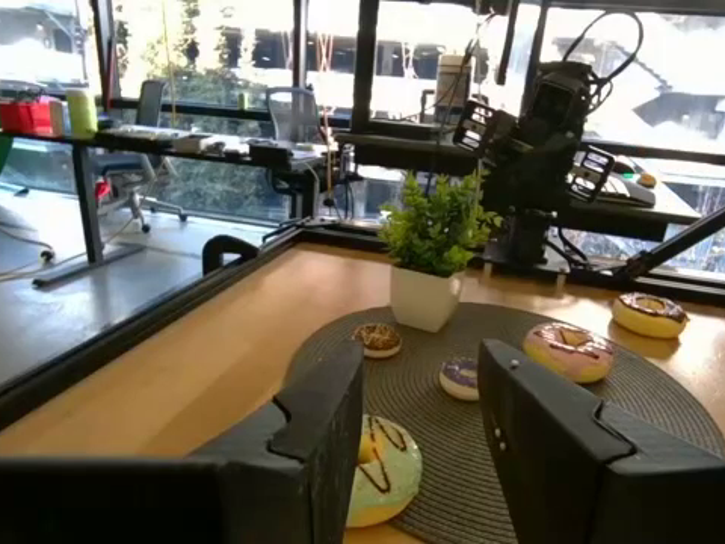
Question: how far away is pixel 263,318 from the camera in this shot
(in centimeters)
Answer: Roughly 55.8 centimeters

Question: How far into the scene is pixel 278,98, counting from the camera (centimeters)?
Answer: Roughly 332.1 centimeters

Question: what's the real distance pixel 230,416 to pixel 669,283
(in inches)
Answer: Roughly 26.2 inches

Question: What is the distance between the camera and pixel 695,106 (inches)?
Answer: Roughly 115.4 inches

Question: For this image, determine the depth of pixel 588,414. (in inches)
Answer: Roughly 2.7 inches

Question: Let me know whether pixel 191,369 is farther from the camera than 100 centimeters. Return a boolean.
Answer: False

